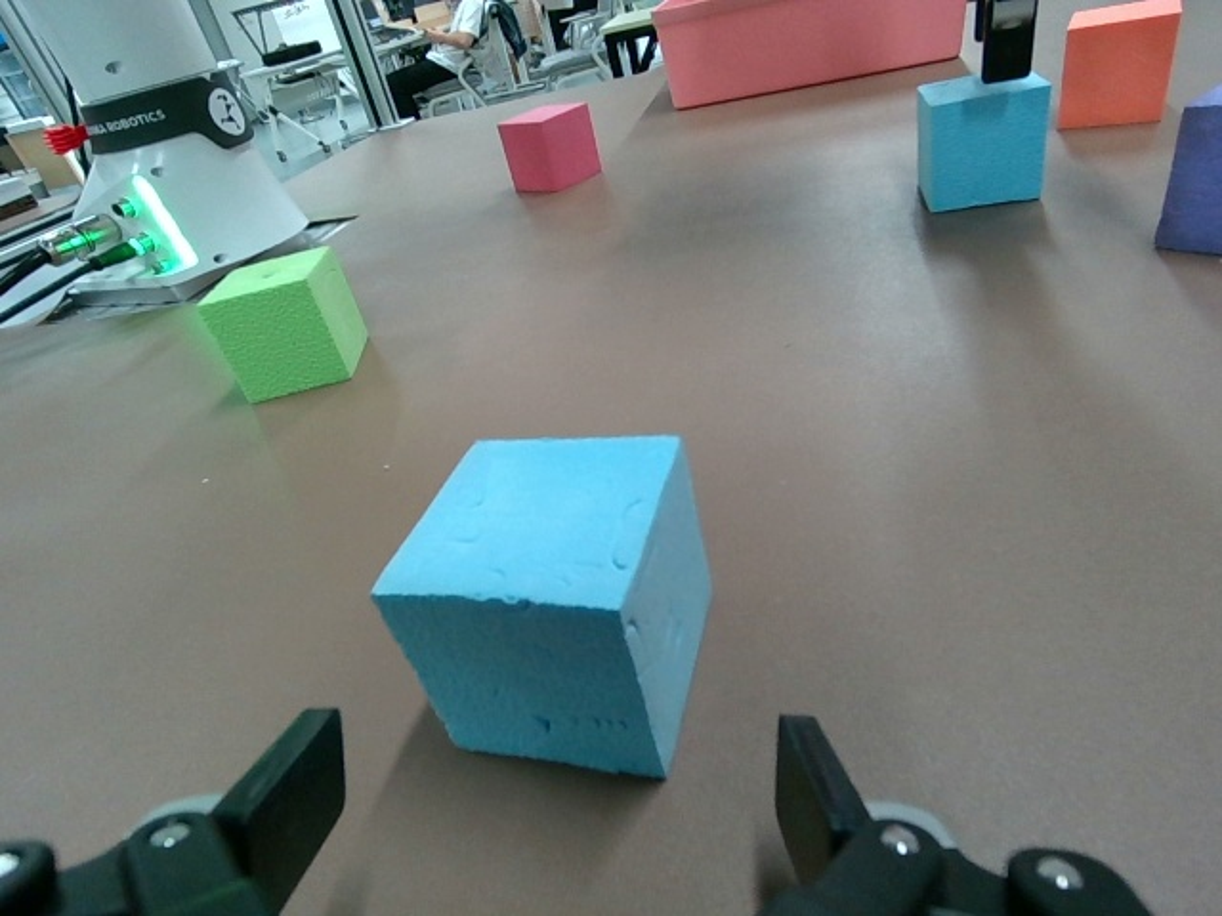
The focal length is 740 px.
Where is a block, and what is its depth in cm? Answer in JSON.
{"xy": [545, 596], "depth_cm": 15.3}
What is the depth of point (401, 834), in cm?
18.1
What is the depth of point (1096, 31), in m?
0.470
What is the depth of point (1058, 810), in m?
0.154
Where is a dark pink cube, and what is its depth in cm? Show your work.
Position in the image: (548, 144)
Endpoints: (506, 159), (595, 137)
Size in the image = √((595 - 506)² + (159 - 137)²) = 92 px
Physical size ≈ 8.4 cm
Distance from the camera = focal length × physical size / size in the image = 740 × 8.4 / 92 = 67.6 cm
